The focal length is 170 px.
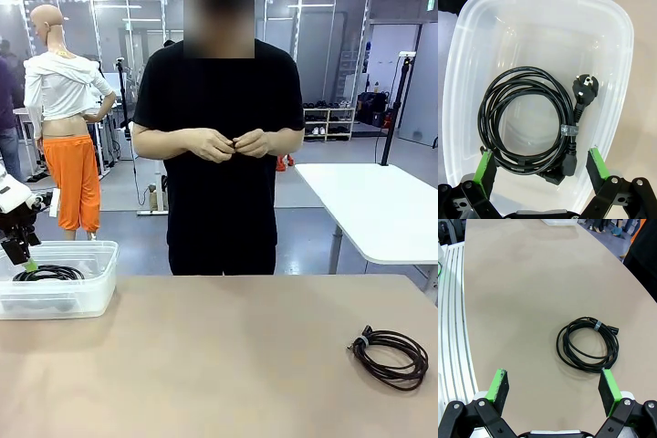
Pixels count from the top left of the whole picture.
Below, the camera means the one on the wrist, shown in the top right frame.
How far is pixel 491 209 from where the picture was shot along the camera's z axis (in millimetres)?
71

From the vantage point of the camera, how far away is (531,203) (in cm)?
33.5

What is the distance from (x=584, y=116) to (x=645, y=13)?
8.71 inches

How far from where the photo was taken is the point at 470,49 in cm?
20.6

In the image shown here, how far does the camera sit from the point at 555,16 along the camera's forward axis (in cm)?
19.7

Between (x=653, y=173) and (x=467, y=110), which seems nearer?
(x=467, y=110)

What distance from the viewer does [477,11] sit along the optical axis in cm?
17.7

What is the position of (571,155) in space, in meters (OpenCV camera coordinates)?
(0.037, 0.068, 0.238)

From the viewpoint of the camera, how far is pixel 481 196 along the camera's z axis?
3.14 inches

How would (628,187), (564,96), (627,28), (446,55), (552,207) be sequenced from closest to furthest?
(628,187) < (627,28) < (564,96) < (552,207) < (446,55)

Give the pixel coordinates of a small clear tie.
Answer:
[570, 129]

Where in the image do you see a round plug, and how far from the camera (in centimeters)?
[585, 87], 22.1 centimeters

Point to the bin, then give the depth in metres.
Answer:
[628,55], 0.149 metres

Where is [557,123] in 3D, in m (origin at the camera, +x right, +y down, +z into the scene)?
(0.017, 0.025, 0.281)

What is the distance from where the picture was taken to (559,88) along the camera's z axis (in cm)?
23.7

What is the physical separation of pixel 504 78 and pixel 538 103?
0.238ft

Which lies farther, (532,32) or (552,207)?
(552,207)

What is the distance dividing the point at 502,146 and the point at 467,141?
0.202 ft

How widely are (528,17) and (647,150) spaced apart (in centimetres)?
30.8

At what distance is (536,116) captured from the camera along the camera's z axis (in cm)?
28.8
